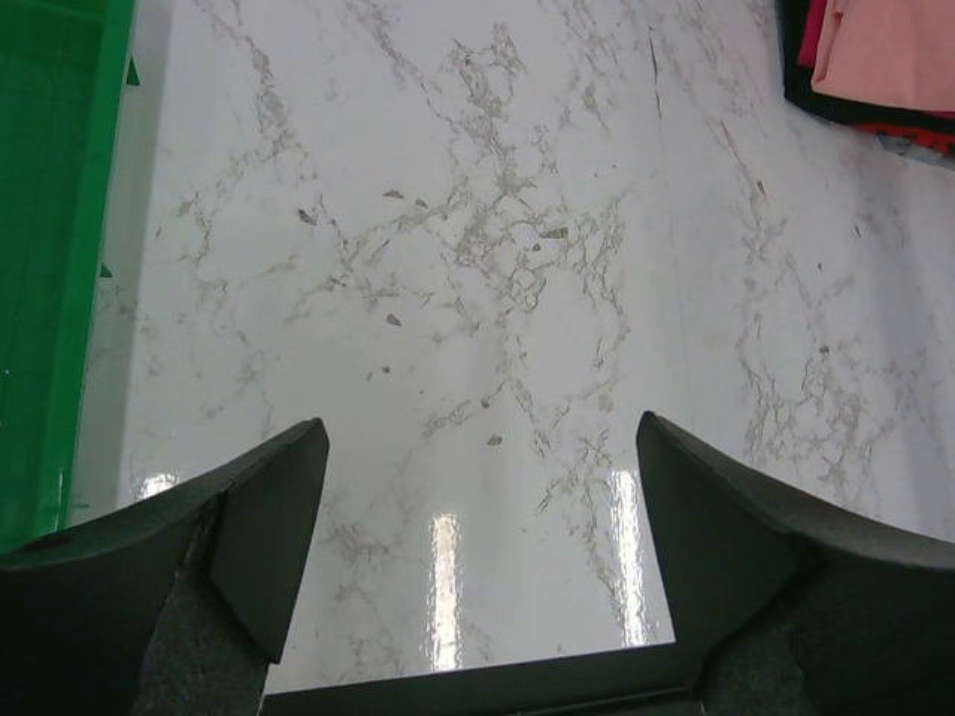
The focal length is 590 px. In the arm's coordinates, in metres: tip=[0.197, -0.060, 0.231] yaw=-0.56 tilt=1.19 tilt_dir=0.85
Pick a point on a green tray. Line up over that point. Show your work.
Green tray: pixel (64, 48)
Spot straight below the gripper: (348, 488)
Offset right in the image ≈ -0.184 m
Offset up in the image ≈ 0.253 m
Image right, in the arm's axes = (cos(yaw), sin(yaw)) = (cos(-0.56), sin(-0.56)) = (0.847, -0.531)
Image up, in the arm's axes = (-sin(yaw), cos(yaw)) = (0.531, 0.847)
Move = offset right · image right + offset up · image up = -0.184 · (0.847, -0.531) + 0.253 · (0.531, 0.847) = (-0.022, 0.312) m
Target = tip + move = (0.197, -0.060) + (-0.022, 0.312) = (0.175, 0.252) m
Distance to move = √((-0.022)² + 0.312²) = 0.313 m
Lined up before the move (within 0.02 m)? 0.313 ≥ 0.02, so no
